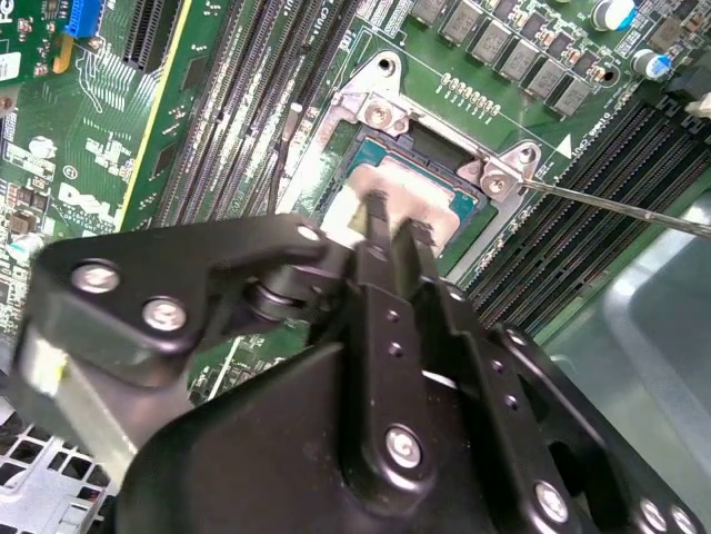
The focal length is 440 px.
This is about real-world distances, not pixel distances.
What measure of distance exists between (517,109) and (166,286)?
0.12m

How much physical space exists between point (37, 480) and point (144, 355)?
232 millimetres

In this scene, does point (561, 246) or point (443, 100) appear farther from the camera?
point (561, 246)

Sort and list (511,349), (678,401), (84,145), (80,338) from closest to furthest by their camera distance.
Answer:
(80,338), (511,349), (678,401), (84,145)

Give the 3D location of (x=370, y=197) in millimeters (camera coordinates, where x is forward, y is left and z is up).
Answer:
(150, -6, 23)

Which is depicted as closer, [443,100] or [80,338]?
[80,338]

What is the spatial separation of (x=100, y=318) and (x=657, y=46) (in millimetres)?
160

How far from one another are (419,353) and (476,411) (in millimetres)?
15

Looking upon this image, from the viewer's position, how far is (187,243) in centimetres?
8.6

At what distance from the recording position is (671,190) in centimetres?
15.1

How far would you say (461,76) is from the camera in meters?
0.14

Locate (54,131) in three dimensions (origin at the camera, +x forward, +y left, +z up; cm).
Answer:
(15.3, 10.5, 4.6)

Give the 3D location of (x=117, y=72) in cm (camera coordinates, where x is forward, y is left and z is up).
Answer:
(14.2, 7.7, 6.2)

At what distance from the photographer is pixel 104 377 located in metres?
0.06

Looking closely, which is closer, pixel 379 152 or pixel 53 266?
pixel 53 266

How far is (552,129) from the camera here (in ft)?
0.47

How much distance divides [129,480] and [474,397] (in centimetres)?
5.9

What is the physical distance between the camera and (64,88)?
145 mm

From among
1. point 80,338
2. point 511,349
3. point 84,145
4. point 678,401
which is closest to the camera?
point 80,338

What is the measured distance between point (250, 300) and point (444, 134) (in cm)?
8.4

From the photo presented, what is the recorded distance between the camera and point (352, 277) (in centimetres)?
10.7

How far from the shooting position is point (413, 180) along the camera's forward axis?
150 millimetres

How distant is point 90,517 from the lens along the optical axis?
0.730ft
